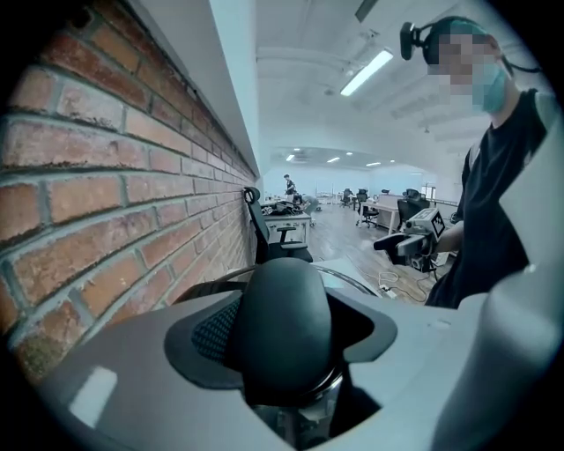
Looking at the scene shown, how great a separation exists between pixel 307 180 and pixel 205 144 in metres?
4.970

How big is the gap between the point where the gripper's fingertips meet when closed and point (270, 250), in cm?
131.6

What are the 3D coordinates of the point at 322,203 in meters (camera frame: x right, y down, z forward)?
(1.688, -0.870, 5.311)

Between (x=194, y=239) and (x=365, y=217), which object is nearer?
(x=194, y=239)

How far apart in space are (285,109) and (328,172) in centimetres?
315.5

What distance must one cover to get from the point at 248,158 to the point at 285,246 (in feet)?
2.894

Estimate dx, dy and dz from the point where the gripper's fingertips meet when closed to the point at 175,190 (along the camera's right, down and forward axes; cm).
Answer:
(-26.3, -13.7, 15.8)

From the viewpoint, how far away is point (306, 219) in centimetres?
174.6

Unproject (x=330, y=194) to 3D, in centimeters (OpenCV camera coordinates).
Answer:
(198.6, -125.2, 515.1)

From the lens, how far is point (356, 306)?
0.229ft

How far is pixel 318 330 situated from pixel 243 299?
6.1 centimetres

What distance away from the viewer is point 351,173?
4.856 meters

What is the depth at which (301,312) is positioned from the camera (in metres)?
0.082

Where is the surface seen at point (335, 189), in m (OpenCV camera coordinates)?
(2.198, -1.430, 5.086)

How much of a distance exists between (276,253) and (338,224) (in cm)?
307.1

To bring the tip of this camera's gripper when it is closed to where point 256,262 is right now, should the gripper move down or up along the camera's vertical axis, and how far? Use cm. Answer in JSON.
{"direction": "down", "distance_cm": 34.1}

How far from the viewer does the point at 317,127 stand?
8.242 ft

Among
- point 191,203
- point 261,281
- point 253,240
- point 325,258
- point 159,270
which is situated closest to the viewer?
point 261,281

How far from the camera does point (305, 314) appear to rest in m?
0.081

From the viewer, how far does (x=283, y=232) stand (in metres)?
1.654

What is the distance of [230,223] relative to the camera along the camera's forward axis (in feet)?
2.497

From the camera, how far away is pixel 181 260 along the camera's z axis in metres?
0.274

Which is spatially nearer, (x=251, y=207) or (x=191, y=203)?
(x=191, y=203)

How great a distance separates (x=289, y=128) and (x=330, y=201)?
3.485m

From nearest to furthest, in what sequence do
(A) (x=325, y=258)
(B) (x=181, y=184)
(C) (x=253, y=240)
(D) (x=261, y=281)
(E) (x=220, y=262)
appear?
(D) (x=261, y=281), (B) (x=181, y=184), (E) (x=220, y=262), (C) (x=253, y=240), (A) (x=325, y=258)

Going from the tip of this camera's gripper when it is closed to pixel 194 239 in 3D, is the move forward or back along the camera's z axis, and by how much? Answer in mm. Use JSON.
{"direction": "forward", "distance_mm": 238}

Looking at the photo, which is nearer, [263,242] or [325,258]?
[263,242]
